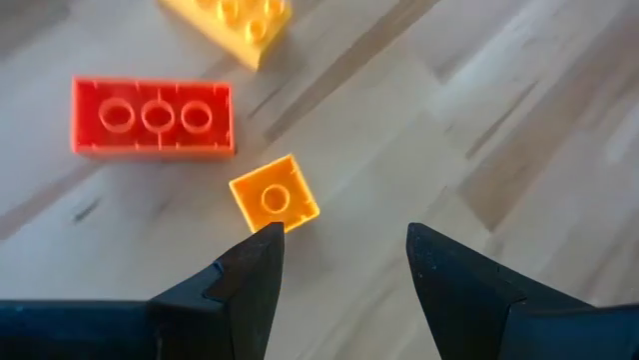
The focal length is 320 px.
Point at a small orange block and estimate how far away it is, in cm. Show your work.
Location: (275, 196)
Endpoints: (242, 214), (306, 183)
Span in pixels = √((306 - 242)² + (214 - 183)²) = 71 px
Actual span ≈ 3.3 cm
Depth = focal length × actual span / span in pixels = 320 × 3.3 / 71 = 14.9 cm
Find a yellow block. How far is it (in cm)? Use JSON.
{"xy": [235, 21], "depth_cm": 15.9}
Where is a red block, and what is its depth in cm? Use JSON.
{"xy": [153, 116], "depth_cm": 14.4}
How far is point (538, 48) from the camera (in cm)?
23.8
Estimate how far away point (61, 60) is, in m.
0.15
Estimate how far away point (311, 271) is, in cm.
17.5
